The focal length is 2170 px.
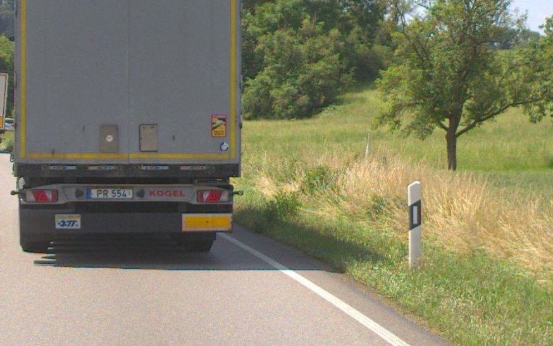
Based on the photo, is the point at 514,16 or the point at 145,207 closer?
the point at 145,207

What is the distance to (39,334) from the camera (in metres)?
16.2

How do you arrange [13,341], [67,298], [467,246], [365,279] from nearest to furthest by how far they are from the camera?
[13,341], [67,298], [365,279], [467,246]

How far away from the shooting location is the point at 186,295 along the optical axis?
19.9 metres

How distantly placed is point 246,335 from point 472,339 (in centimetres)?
170

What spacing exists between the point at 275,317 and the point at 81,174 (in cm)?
622

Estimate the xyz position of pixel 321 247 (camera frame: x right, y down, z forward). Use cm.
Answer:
(58, 94, 2789)

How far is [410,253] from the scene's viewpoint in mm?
24768

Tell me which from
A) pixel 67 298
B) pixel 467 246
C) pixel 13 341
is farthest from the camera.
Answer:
pixel 467 246

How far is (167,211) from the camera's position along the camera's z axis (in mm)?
24968

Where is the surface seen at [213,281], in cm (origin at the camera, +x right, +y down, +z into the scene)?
(-63, 108, 2174)

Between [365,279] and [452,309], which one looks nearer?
[452,309]

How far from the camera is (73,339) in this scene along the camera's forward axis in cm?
1579

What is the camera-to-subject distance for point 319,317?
17796mm

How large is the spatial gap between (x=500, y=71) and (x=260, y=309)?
4363 cm

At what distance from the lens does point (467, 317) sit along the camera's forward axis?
17276 millimetres

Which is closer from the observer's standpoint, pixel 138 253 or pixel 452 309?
pixel 452 309

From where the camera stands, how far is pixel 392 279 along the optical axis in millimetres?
21438

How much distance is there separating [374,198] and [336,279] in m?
10.9

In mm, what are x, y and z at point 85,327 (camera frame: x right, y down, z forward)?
(-1481, 1190, 16834)

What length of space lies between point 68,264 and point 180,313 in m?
6.28

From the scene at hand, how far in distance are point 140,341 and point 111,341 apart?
214 mm

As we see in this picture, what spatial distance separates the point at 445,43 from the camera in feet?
203
